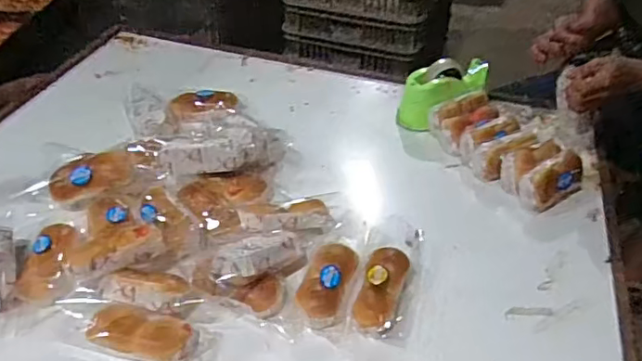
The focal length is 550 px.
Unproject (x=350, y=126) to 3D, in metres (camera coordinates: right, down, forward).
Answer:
(0.061, -0.113, 1.164)

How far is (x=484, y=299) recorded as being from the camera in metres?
0.803

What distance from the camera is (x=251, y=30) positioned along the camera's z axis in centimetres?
160.3

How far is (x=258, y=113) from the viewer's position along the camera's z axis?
46.21 inches

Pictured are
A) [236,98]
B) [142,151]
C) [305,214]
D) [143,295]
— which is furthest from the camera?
[236,98]

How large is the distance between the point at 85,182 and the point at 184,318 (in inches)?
12.58

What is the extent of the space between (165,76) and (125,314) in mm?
657

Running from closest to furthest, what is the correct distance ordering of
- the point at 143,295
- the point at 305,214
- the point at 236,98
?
1. the point at 143,295
2. the point at 305,214
3. the point at 236,98

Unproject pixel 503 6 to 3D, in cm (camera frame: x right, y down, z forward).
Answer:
(66.7, -63.8, 205.6)

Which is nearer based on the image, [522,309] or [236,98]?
[522,309]

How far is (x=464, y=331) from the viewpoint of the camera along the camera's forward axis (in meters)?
0.757

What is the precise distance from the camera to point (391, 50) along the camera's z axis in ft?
4.987

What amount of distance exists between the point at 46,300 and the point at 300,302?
367 millimetres

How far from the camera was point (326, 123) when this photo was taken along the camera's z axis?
1.169 meters

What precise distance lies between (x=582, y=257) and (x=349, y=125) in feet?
1.707

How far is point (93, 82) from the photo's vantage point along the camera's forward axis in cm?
121.9

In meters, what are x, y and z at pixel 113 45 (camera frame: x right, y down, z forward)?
(-0.506, -0.328, 1.347)

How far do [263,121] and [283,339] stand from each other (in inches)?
21.13

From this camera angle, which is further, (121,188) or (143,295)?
(121,188)

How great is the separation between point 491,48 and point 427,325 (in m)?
1.566

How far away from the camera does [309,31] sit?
1571mm

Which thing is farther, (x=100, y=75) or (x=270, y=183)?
(x=100, y=75)

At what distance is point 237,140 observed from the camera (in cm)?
93.0
